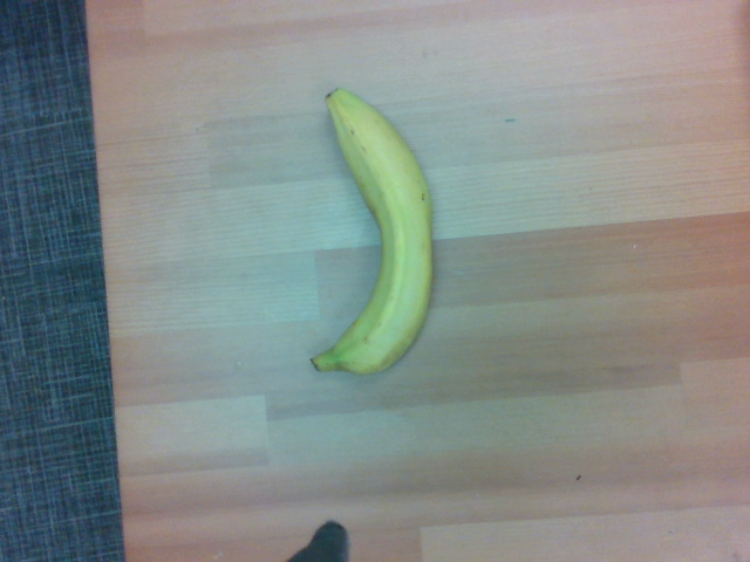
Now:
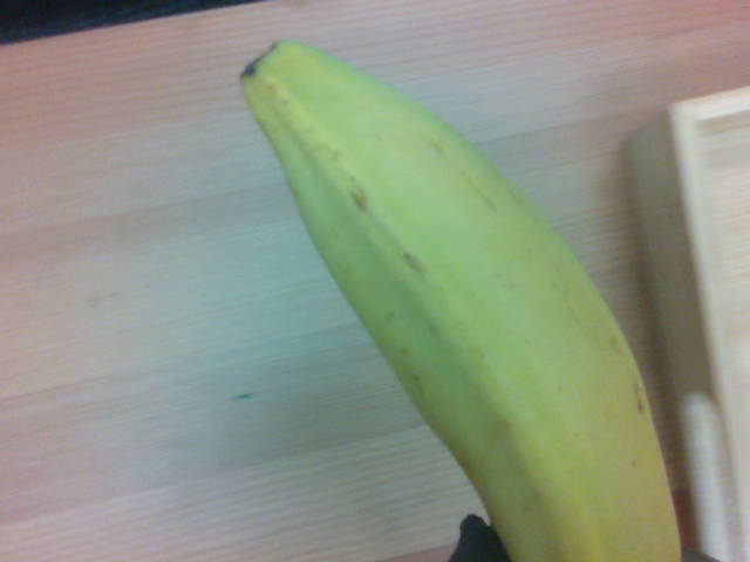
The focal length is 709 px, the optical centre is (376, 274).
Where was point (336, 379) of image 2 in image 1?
[569, 116]
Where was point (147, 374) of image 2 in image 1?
[460, 101]
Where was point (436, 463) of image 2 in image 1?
[625, 170]
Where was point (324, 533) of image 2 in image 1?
[553, 203]
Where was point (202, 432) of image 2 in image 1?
[488, 138]
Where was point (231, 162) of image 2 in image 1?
out of view
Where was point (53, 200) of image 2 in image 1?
out of view
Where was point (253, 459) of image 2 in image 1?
[515, 157]
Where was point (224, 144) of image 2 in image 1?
out of view
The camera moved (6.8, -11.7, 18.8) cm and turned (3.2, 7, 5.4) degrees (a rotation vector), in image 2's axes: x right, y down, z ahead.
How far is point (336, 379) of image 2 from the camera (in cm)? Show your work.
Match in image 1: (569, 116)
Lens distortion: small
Corrected for the turn = (569, 116) rotated by (-3.2, -7, -5.4) degrees = (464, 148)
Shift in y = 148 - 379 = -231 px
Pixels from centre = 148 - 274 = -126 px
Depth = (focal length * move down - pixels from centre * move ahead) / shift = (709 * (-11.7) - (-126) * 18.8) / (-231) = (-8295.3 - (-2368.8)) / (-231) = -5926.5 / (-231) = 25.7 cm
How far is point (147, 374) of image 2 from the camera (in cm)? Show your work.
Match in image 1: (460, 101)
Lens distortion: small
Corrected for the turn = (460, 101) rotated by (-3.2, -7, -5.4) degrees = (358, 140)
Shift in y = 140 - 374 = -234 px
Pixels from centre = 140 - 274 = -134 px
Depth = (focal length * move down - pixels from centre * move ahead) / shift = (709 * (-11.7) - (-134) * 18.8) / (-234) = (-8295.3 - (-2519.2)) / (-234) = -5776.1 / (-234) = 24.7 cm
